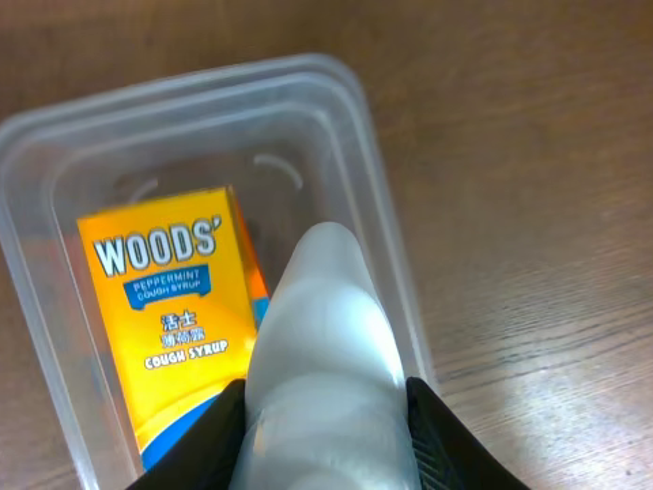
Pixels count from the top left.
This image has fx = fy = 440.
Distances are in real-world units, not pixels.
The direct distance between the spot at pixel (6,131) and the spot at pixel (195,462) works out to 145 millimetres.
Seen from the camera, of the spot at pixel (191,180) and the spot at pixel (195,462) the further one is the spot at pixel (191,180).
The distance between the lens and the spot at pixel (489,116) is 285 millimetres.
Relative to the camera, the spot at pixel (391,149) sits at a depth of 274 millimetres.
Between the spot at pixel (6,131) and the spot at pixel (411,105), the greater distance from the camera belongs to the spot at pixel (411,105).
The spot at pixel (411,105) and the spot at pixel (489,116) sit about 54 millimetres from each other.
